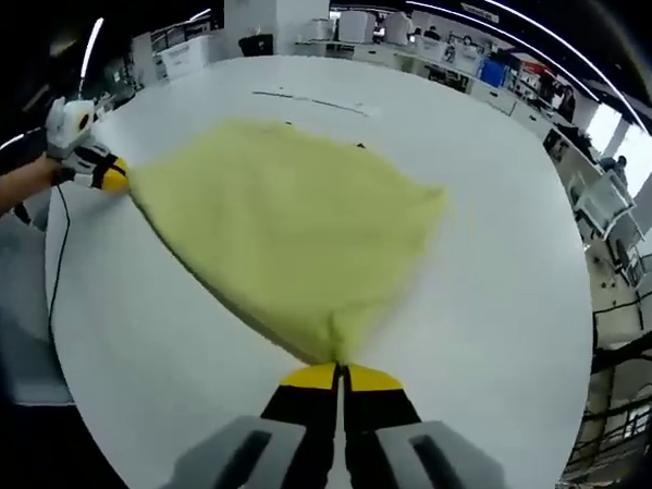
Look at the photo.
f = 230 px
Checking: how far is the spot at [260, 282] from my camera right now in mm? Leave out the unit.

151

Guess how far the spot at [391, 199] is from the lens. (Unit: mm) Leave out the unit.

205

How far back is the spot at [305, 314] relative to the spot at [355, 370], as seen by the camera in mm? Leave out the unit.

39

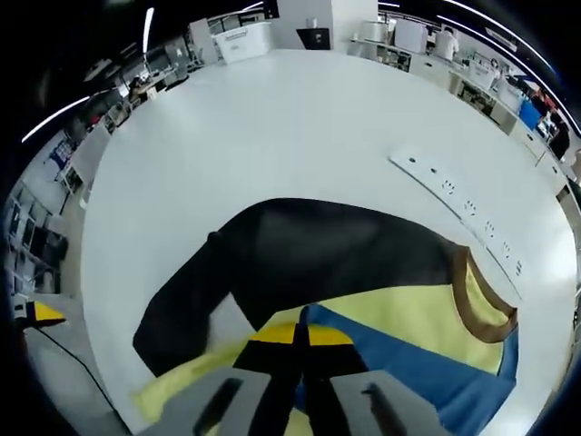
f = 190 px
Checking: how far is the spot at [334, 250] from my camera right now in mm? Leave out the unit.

161

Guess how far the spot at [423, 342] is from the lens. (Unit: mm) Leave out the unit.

119

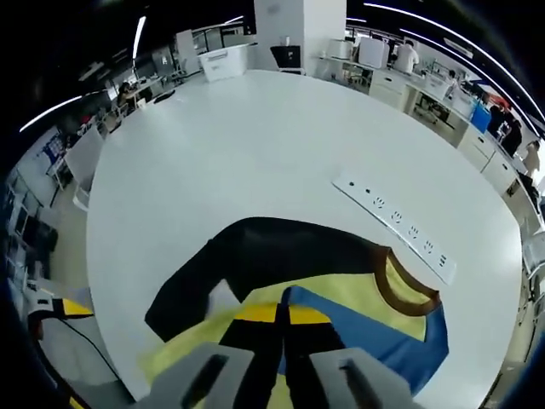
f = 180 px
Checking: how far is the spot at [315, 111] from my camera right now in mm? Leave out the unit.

481

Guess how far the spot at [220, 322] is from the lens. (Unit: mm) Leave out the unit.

195

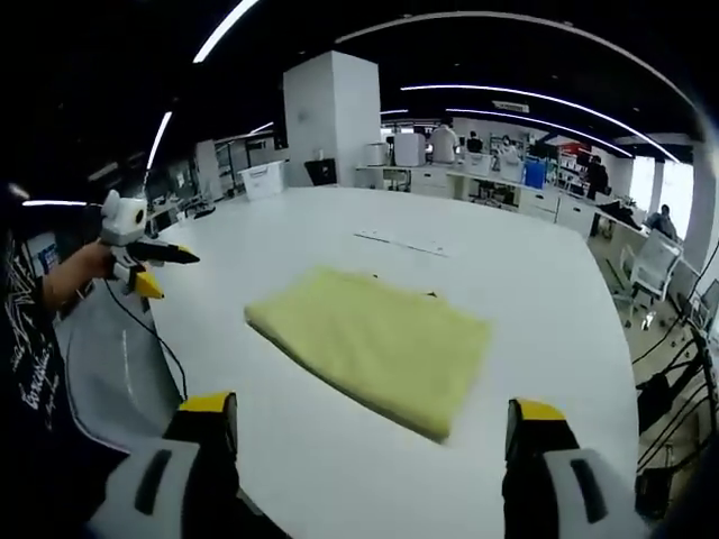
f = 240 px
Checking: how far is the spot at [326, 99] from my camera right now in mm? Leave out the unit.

2170

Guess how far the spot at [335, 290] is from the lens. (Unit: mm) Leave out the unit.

434

